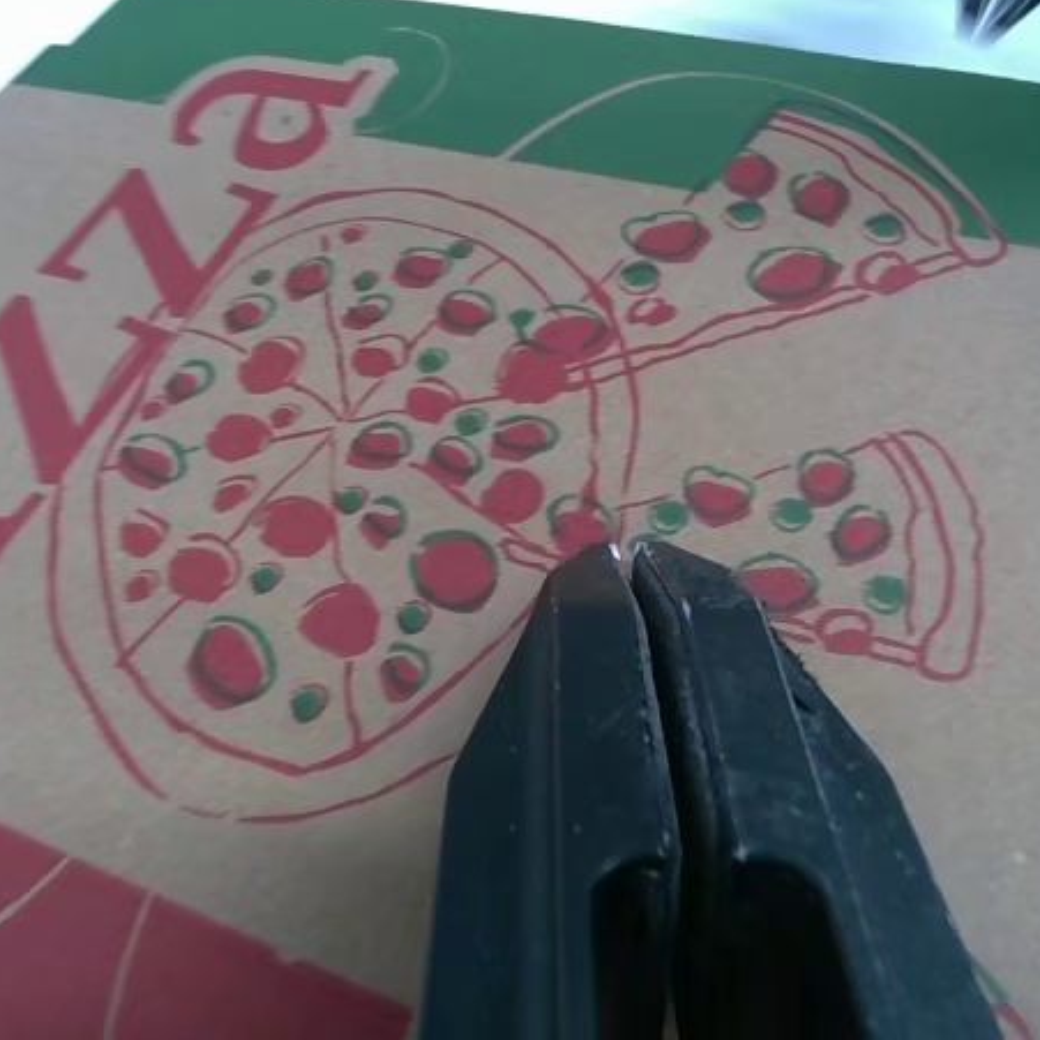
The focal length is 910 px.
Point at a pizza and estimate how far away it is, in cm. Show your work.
Pixel: (323, 515)
Endpoints: (133, 773), (546, 240)
Apparent span = sqrt((546 - 133)**2 + (773 - 240)**2) = 674 px
Physical span ~ 9.2 cm
Depth = focal length * physical span / apparent span = 910 * 9.2 / 674 = 12.4 cm
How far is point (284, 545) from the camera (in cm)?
11.3
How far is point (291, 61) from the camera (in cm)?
17.5
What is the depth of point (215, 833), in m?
0.09
